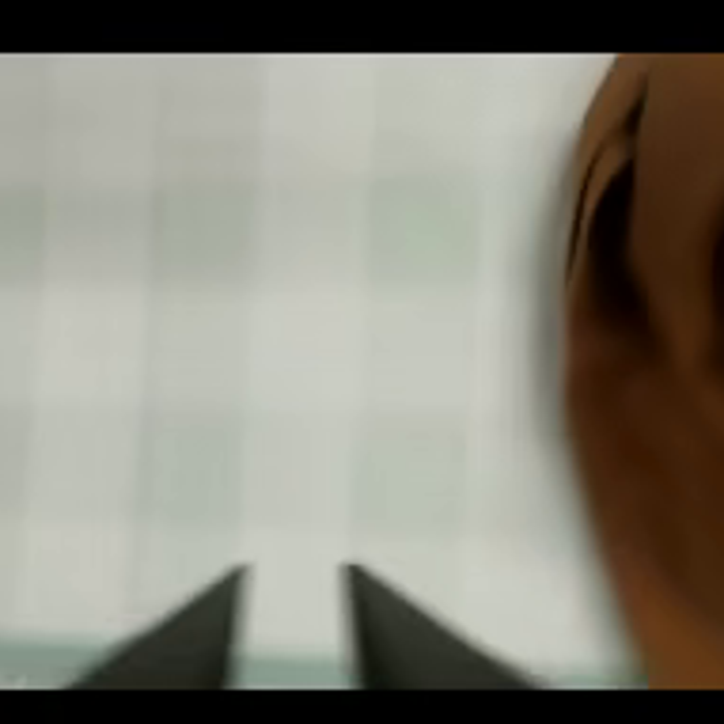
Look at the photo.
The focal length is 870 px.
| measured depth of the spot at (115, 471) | 31.1 centimetres |
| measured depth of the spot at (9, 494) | 31.1 centimetres |
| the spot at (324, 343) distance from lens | 31.6 centimetres |
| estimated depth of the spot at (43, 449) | 31.3 centimetres |
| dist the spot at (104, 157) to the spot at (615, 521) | 22.6 centimetres |
